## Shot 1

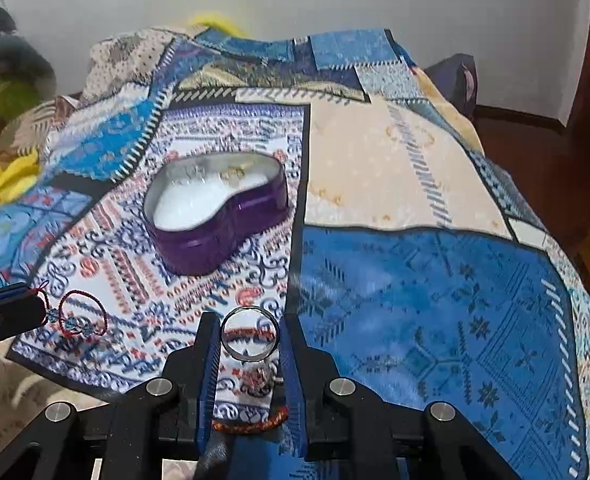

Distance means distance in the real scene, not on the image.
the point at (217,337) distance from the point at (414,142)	279 mm
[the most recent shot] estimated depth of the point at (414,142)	306 mm
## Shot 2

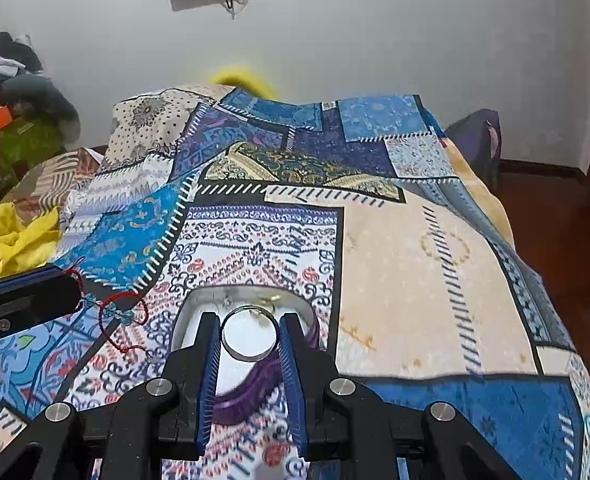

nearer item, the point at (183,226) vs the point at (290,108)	the point at (183,226)
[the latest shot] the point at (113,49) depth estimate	1226 mm
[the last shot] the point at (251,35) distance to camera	1232 mm
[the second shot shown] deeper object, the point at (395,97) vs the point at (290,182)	the point at (395,97)
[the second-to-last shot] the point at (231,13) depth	1206 mm
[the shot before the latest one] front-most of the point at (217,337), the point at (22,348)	the point at (217,337)
